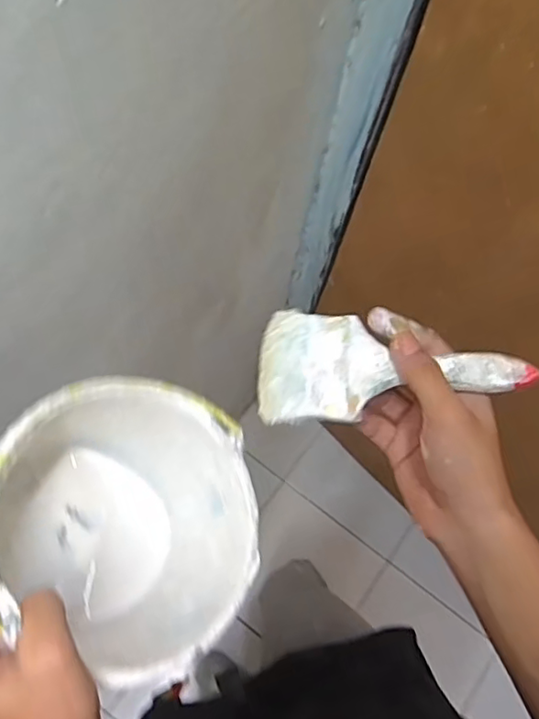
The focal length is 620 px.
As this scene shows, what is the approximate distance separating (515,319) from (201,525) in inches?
18.50

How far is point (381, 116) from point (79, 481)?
497 millimetres

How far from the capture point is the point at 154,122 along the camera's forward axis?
42.7 cm

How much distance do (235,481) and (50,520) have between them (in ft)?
0.50

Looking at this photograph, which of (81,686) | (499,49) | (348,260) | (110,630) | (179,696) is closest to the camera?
(81,686)

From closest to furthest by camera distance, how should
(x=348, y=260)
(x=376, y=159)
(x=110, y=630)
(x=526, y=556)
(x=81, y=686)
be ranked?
(x=81, y=686)
(x=526, y=556)
(x=110, y=630)
(x=376, y=159)
(x=348, y=260)

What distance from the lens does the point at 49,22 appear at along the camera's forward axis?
301 millimetres

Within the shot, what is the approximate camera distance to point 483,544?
1.200 ft

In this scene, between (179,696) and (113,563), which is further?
(179,696)

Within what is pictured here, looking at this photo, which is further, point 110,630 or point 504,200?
point 504,200

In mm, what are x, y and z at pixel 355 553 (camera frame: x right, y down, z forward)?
(197, 448, 1399)

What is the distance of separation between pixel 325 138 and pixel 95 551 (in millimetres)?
542

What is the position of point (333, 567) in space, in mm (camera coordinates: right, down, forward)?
(148, 482, 1405)

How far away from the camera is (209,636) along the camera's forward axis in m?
0.39

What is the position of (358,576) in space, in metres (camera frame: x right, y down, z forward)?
(0.205, 0.499, 1.391)

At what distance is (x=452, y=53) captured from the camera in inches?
22.66

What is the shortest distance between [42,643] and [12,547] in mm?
158

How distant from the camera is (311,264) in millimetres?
1004

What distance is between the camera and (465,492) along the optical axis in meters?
0.36

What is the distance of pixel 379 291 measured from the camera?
915mm

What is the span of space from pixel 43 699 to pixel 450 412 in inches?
10.65

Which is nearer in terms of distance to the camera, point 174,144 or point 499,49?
point 174,144

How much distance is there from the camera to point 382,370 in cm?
39.5
